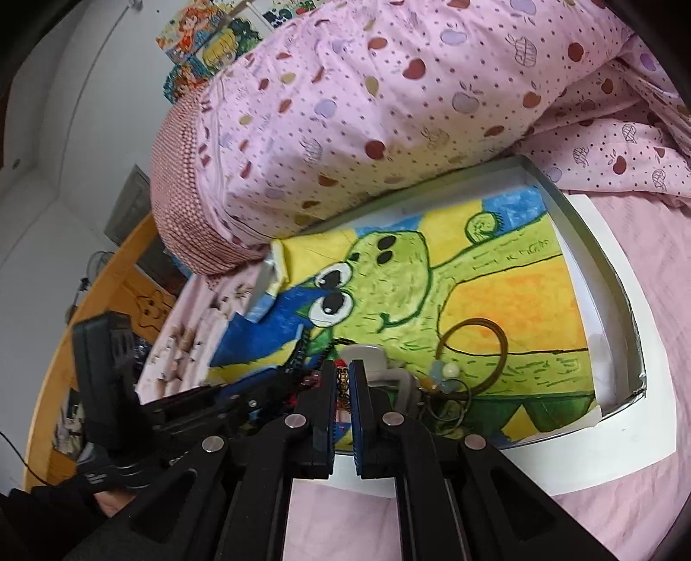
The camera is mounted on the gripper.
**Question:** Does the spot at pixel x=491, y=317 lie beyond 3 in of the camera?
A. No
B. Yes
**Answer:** B

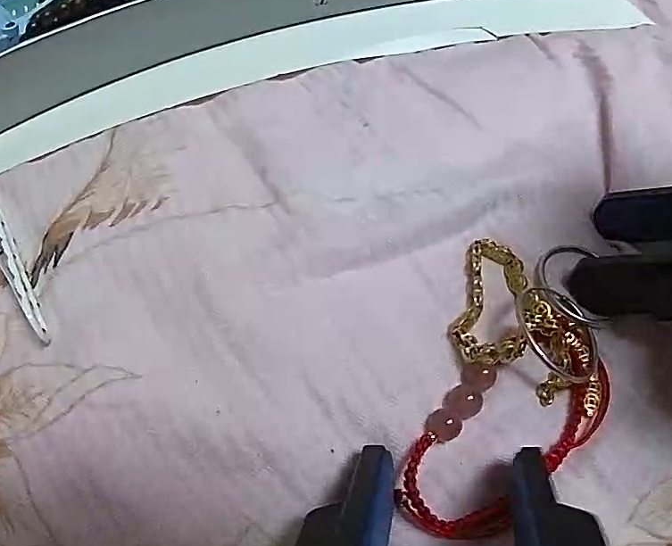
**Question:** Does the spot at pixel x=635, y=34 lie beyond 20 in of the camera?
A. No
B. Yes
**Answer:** A

